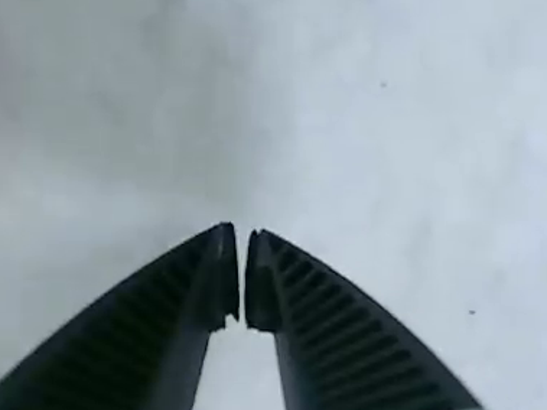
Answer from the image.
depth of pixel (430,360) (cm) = 9
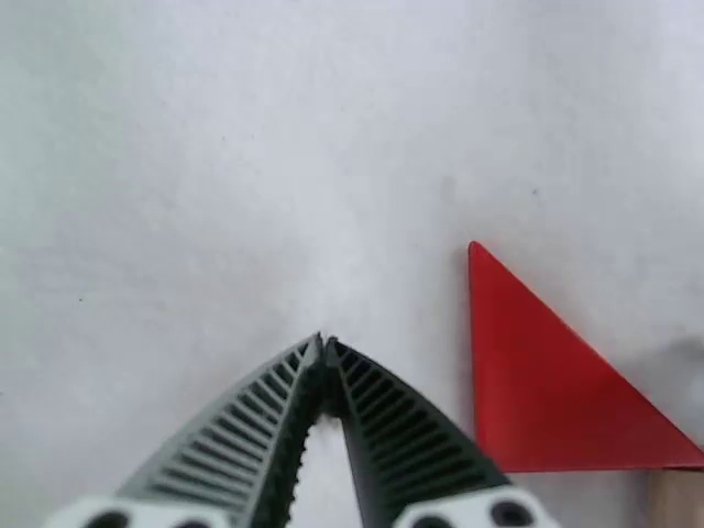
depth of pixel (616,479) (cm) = 15
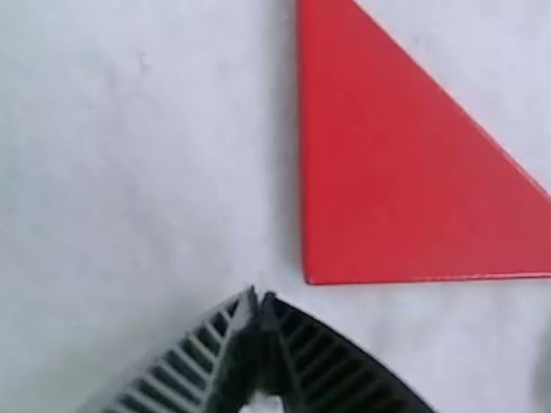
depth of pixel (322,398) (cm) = 10
